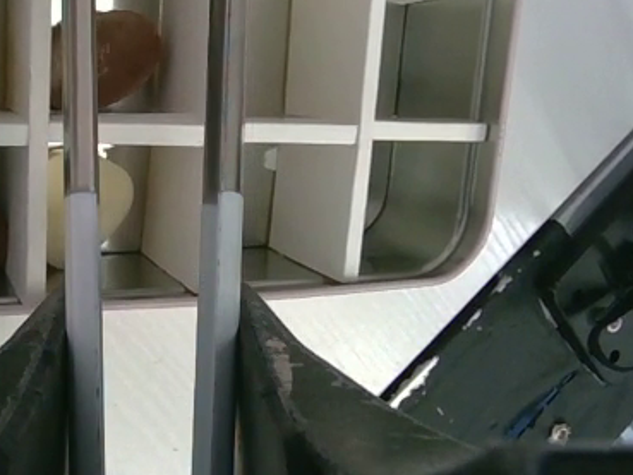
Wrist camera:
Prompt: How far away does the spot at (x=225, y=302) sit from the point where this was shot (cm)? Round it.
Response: Around 12 cm

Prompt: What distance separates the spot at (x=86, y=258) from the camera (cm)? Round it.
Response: Around 11 cm

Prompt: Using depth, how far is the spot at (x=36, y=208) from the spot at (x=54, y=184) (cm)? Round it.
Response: Around 2 cm

